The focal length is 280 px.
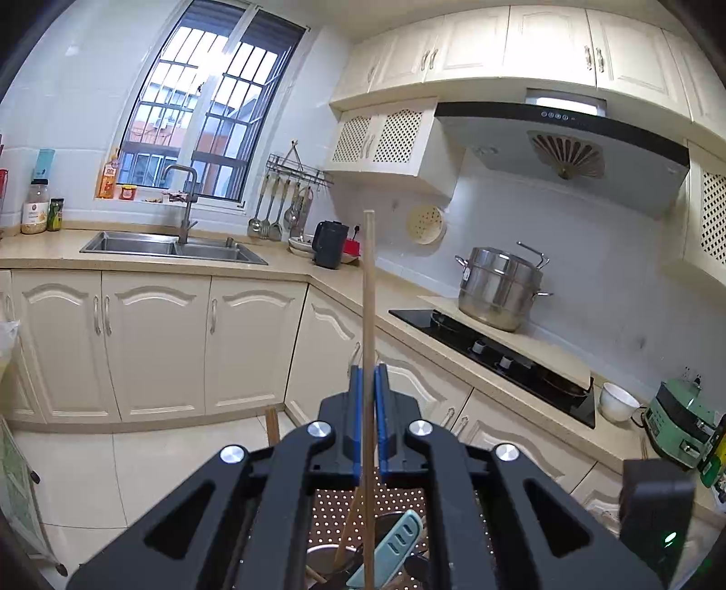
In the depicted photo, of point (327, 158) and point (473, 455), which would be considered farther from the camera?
point (327, 158)

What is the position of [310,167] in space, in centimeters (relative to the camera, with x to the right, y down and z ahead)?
(-32.5, -81.8, 152.7)

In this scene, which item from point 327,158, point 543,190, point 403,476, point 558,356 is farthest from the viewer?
point 327,158

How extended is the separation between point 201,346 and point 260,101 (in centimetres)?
136.2

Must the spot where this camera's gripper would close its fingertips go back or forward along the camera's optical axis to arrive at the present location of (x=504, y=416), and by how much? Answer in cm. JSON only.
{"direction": "forward", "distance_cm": 47.9}

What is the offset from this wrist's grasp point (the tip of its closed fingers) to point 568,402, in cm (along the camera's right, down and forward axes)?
(56.7, 24.0, 45.6)

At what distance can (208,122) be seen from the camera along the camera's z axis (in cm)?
111.8

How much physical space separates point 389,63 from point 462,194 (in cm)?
79.4

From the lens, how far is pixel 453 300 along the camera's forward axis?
3.539 ft

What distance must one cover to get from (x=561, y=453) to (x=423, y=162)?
3.754ft

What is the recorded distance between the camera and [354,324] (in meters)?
1.033

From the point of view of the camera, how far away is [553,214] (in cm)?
88.1

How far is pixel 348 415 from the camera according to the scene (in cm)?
8.8

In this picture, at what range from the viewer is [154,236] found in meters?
0.993

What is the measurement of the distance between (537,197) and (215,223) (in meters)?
1.597

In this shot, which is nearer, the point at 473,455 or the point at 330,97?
the point at 473,455

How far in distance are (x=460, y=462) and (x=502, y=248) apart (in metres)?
1.166

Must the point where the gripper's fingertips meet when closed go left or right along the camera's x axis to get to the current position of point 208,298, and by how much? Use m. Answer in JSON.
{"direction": "left", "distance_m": 0.590}

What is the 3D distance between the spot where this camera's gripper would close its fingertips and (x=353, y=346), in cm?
92.0

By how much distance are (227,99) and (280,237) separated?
0.923m

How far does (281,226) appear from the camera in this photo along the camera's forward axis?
1.599 metres

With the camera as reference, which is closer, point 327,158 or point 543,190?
point 543,190

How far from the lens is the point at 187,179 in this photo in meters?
1.174

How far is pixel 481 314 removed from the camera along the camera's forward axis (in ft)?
2.850

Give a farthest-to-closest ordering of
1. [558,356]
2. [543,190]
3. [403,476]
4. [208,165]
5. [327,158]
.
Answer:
[327,158] → [208,165] → [543,190] → [558,356] → [403,476]

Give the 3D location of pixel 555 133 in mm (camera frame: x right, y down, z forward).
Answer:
(586, -522, 588)

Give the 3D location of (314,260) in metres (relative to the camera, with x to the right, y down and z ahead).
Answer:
(-0.258, -0.222, 1.424)
